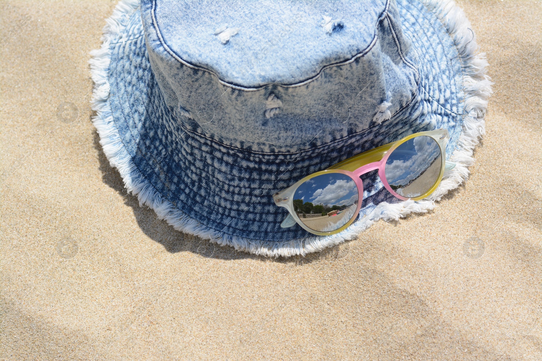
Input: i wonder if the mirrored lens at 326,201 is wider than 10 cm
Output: No.
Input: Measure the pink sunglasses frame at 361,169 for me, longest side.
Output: 13.9 cm.
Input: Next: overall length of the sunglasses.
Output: 13.9 cm.
